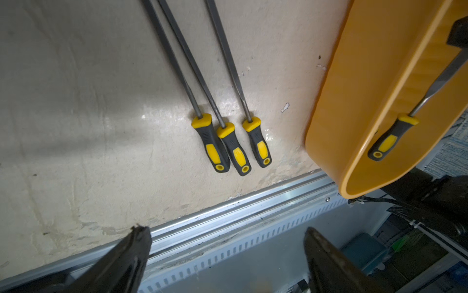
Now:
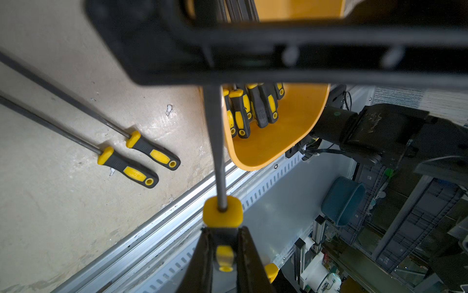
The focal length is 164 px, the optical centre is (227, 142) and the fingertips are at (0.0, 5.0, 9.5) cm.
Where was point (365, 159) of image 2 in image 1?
[450, 222]
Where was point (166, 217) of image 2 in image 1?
[226, 210]
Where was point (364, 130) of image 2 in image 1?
[452, 193]
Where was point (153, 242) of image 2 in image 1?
[205, 229]
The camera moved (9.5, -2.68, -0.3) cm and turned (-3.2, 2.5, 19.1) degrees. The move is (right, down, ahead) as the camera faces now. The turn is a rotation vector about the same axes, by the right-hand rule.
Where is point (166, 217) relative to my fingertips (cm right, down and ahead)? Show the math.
Match in image 1: (226, 210)
Lens distortion: small
Without the rotation = (226, 210) rotated by (3.2, -2.5, -19.1) degrees = (239, 197)
Disparity in x = 239 - 166 = 73 px
Pixels from centre = 239 - 227 = 12 px
Depth = (focal length * move right - pixels from centre * move ahead) / disparity = (164 * 9.5 - 12 * (-0.3)) / 73 = (1558 - (-3.6)) / 73 = 1561.6 / 73 = 21.4 cm
Right of the camera ~ -7.9 cm
Down from the camera ~ 9.1 cm
Offset = (right, down, depth) - fingertips = (-7.9, 9.1, 21.4) - (0.0, 5.0, 9.5) = (-7.9, 4.1, 11.9) cm
Between the fingers? no
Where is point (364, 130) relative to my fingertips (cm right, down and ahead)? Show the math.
Match in image 1: (452, 193)
Lens distortion: small
Without the rotation = (452, 193) rotated by (3.2, -2.5, -19.1) degrees = (434, 110)
Disparity in x = 434 - 364 = 70 px
Pixels from centre = 434 - 227 = 207 px
Depth = (focal length * move right - pixels from centre * move ahead) / disparity = (164 * 9.5 - 207 * (-0.3)) / 70 = (1558 - (-62.1)) / 70 = 1620.1 / 70 = 23.1 cm
Right of the camera = (x - centre x) * depth / focal length = (364 - 227) * 23.1 / 164 = 19.3 cm
Down from the camera = (y - centre y) * depth / focal length = (130 - 142) * 23.1 / 164 = -1.7 cm
Offset = (right, down, depth) - fingertips = (19.3, -1.7, 23.1) - (0.0, 5.0, 9.5) = (19.3, -6.7, 13.6) cm
Between the fingers? no
